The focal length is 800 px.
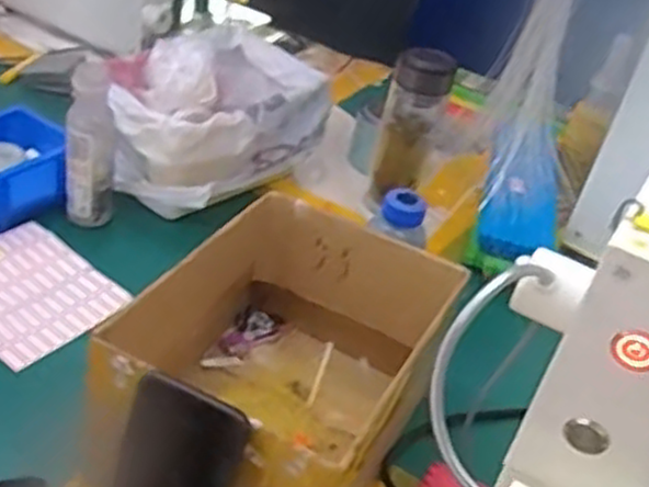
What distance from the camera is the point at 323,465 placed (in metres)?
0.489

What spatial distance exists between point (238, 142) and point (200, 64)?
0.479 feet

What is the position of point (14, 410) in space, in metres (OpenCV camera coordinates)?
(-0.265, 0.142, 0.653)

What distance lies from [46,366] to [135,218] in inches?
10.12

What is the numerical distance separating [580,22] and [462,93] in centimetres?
18.2

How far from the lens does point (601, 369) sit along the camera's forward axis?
0.401 meters

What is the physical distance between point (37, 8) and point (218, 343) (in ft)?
3.050

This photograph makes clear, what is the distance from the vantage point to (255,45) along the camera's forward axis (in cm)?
109.3

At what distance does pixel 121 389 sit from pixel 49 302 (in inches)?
10.43

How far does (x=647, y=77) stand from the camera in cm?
87.4

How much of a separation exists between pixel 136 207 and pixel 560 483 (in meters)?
0.614

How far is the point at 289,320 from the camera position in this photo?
769 mm

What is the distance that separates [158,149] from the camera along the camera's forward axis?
882mm

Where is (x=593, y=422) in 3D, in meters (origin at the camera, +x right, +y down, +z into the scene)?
(0.129, 0.088, 0.418)

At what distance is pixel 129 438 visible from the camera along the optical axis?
52.7 centimetres

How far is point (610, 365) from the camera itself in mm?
397

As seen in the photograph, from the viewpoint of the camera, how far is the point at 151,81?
963 mm

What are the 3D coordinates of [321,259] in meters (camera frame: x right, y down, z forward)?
(-0.007, 0.014, 0.737)
